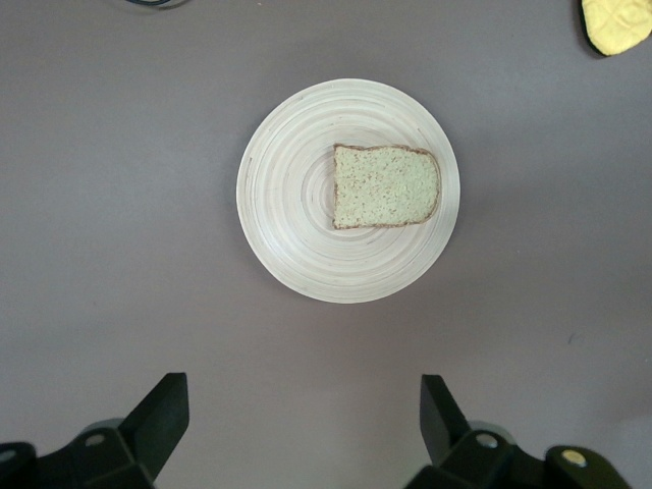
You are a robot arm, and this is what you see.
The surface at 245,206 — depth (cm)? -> Around 54 centimeters.
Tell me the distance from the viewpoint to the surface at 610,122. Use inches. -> It's about 22 inches away.
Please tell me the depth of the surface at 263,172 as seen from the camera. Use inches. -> The camera is 21 inches from the surface at 263,172.
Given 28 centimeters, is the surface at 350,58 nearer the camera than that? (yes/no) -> no
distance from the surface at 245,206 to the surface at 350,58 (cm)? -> 25 centimeters
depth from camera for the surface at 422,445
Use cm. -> The camera is 66 centimeters from the surface at 422,445.
